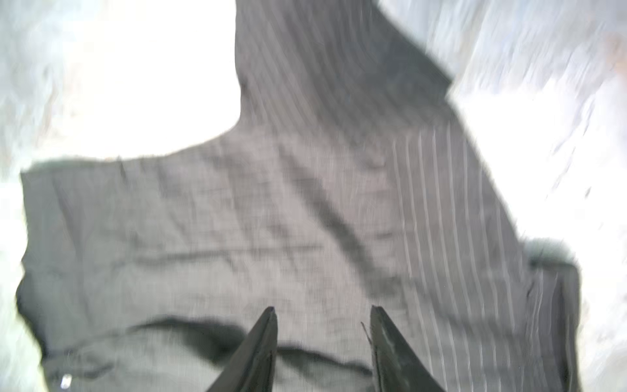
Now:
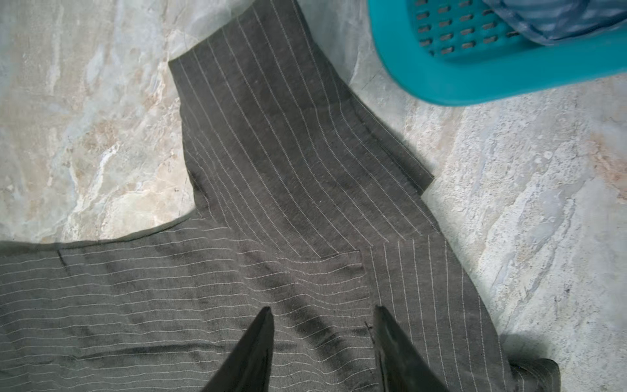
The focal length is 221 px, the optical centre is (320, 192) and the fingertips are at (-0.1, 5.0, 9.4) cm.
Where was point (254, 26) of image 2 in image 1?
out of view
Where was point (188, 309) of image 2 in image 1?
[225, 215]
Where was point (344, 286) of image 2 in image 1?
[367, 184]
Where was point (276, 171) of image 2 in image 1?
[314, 64]
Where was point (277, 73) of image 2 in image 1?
out of view
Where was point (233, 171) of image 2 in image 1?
[276, 66]
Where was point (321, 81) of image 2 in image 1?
out of view
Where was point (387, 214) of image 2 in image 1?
[409, 109]
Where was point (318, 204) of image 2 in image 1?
[348, 98]
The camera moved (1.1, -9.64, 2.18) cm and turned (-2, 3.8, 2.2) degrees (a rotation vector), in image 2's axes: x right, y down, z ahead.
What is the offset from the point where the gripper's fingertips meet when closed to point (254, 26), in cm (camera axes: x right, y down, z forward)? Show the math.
Same point in image 1: out of view, so can't triangulate
Estimated depth ≈ 17.2 cm
Right of the camera ≈ -5.2 cm
Down from the camera ≈ -12.2 cm
From the fingertips = (right, down, depth) − fingertips = (-5.2, -12.2, 17.2) − (-0.1, 5.0, 9.4) = (-5.1, -17.2, 7.8) cm
Would the fingertips close on that exact spot? no
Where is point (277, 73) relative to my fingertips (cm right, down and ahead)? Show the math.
Same point in image 1: out of view, so can't triangulate
Estimated depth ≈ 17.6 cm
Right of the camera ≈ -3.5 cm
Down from the camera ≈ -9.0 cm
From the fingertips = (right, down, depth) − fingertips = (-3.5, -9.0, 17.6) − (-0.1, 5.0, 9.4) = (-3.4, -14.0, 8.2) cm
Would the fingertips close on that exact spot? no
